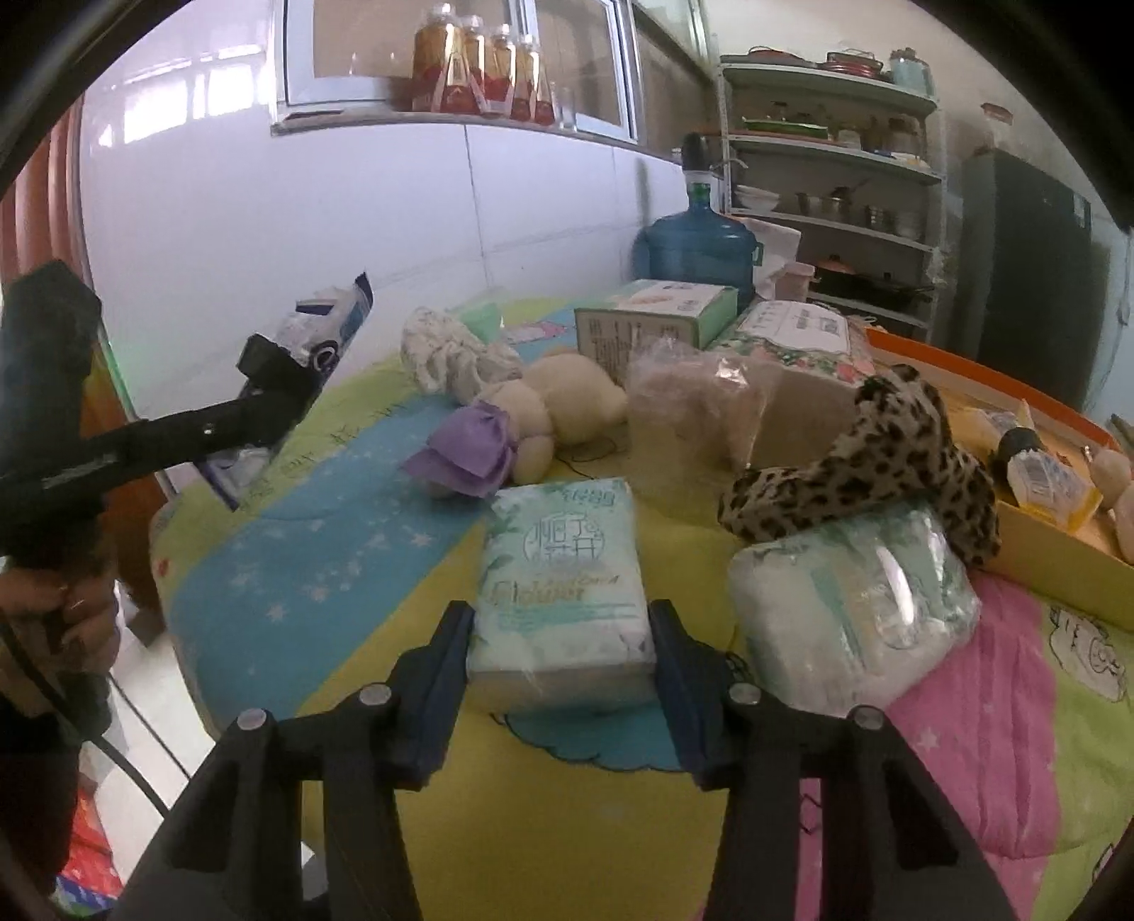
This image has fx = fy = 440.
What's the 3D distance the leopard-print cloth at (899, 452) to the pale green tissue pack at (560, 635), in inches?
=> 4.1 inches
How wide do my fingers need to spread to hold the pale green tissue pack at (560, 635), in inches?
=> 1.8 inches
